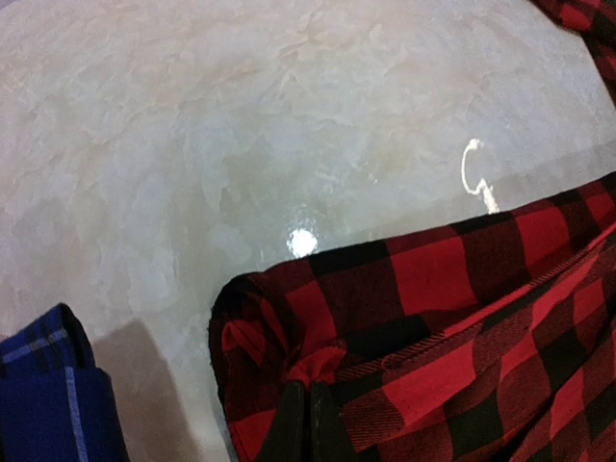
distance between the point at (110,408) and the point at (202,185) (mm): 124
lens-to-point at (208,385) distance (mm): 156
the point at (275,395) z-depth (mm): 146
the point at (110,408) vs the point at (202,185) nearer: point at (110,408)
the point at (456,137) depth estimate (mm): 187
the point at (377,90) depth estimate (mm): 191
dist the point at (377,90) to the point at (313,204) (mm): 85
